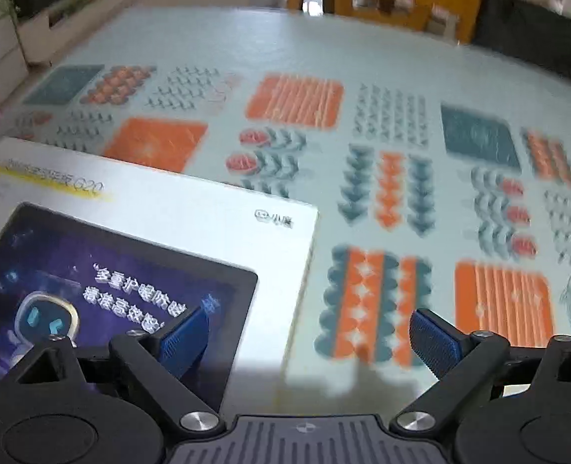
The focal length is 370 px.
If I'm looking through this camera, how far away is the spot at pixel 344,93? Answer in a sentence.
The distance from the camera to the spot at pixel 344,93 is 17.0 inches.
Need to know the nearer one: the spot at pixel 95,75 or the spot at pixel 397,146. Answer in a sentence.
Comparing the spot at pixel 95,75 with the spot at pixel 397,146, the nearer to the camera is the spot at pixel 397,146.
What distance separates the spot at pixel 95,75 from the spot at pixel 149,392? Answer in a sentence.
Between the spot at pixel 95,75 and the spot at pixel 149,392, the distance is 20.6 inches.
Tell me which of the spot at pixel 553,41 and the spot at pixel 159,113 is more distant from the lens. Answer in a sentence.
Of the spot at pixel 553,41 and the spot at pixel 159,113, the more remote from the camera is the spot at pixel 553,41.
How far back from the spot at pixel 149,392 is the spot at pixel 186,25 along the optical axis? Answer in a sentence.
Relative to the camera, the spot at pixel 186,25 is deeper than the spot at pixel 149,392 by 19.0 inches.
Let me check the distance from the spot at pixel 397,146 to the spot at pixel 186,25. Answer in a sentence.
The spot at pixel 397,146 and the spot at pixel 186,25 are 16.6 inches apart.
